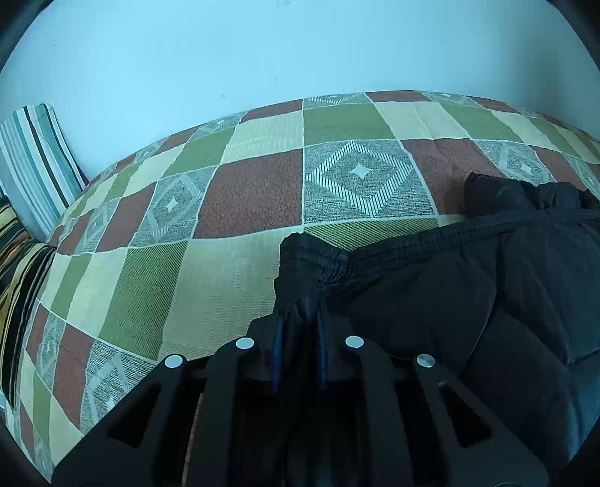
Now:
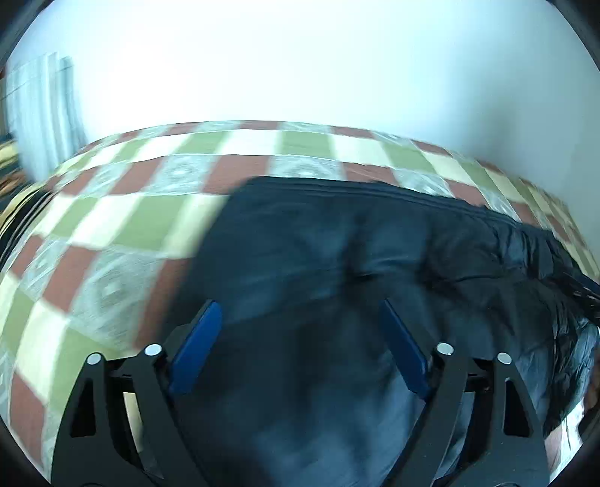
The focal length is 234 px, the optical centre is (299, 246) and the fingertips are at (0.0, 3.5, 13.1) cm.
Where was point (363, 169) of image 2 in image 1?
[437, 148]
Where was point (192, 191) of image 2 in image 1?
[190, 235]
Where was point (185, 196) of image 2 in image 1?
[183, 245]
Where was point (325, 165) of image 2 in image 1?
[382, 149]
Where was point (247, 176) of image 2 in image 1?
[268, 195]
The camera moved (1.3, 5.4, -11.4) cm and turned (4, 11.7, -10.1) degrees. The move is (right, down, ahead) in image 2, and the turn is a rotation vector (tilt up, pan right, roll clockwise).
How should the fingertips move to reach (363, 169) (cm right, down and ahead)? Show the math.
Match in image 1: (437, 148)
Lens distortion: too large to triangulate
Estimated depth: about 31.8 cm
Right of the camera: about 9.4 cm
Down from the camera: about -11.1 cm
Offset = (right, down, depth) - fingertips = (9.4, -11.1, 31.8) - (0.0, 3.5, 13.1) = (9.4, -14.6, 18.7) cm
Between the fingers? no
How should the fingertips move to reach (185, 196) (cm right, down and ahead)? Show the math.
Match in image 1: (183, 245)
Lens distortion: large, but it mostly cancels out here
Corrected for the turn = (183, 245) rotated by (-4, -11.7, 10.1) degrees = (117, 235)
Parallax in x = 117 - 185 = -68 px
Pixels from centre = 117 - 299 = -182 px
Depth = (focal length * move right - pixels from centre * move ahead) / parallax = (234 * 1.3 - (-182) * (-11.4)) / (-68) = (304.2 - 2074.8) / (-68) = -1770.6 / (-68) = 26.0 cm
Right of the camera: about -14.1 cm
Down from the camera: about -6.2 cm
Offset = (right, down, depth) - fingertips = (-14.1, -6.2, 26.0) - (0.0, 3.5, 13.1) = (-14.1, -9.7, 12.9) cm
Between the fingers? no
